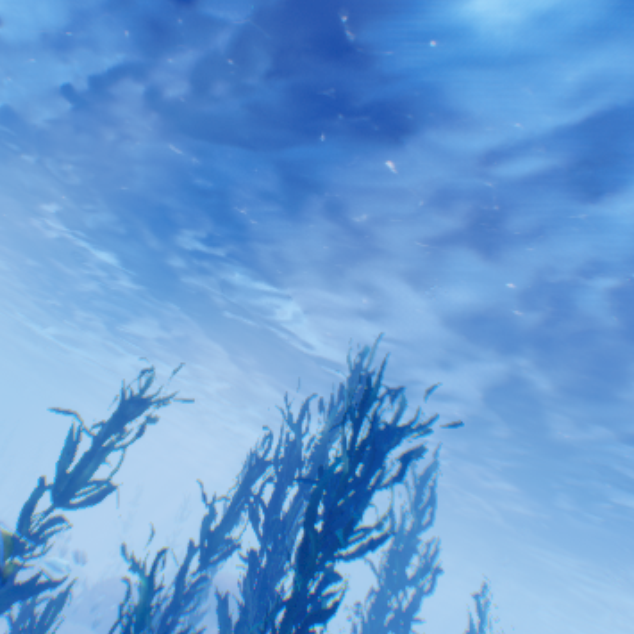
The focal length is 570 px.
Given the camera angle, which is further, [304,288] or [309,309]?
[309,309]

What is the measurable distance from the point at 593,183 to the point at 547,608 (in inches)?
1971

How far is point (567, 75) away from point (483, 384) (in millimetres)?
11288

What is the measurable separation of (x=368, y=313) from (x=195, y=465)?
56551 millimetres

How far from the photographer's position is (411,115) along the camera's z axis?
922 cm

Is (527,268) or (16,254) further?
(16,254)

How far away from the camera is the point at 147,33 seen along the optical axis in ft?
31.3

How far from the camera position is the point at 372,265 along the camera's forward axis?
45.7ft

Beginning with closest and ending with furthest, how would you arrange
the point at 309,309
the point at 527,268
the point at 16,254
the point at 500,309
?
the point at 527,268 → the point at 500,309 → the point at 309,309 → the point at 16,254

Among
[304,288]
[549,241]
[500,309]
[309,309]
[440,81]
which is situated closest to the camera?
[440,81]

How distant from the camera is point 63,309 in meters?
29.7

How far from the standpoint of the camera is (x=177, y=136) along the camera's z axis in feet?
39.6

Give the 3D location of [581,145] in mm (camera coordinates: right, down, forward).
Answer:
(3912, -2607, 8662)

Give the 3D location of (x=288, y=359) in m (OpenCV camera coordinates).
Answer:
(-1.19, 1.52, 22.47)

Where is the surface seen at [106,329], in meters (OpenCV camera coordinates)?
(-11.21, 0.56, 29.66)

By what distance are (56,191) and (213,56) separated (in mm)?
9850

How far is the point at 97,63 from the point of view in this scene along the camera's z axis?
10.8 metres

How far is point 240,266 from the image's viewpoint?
55.0ft

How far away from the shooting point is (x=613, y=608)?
39.4 m

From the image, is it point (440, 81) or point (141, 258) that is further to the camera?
point (141, 258)

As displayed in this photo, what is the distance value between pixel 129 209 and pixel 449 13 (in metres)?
11.5

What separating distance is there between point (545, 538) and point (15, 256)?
2874cm

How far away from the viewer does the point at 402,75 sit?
8567 mm
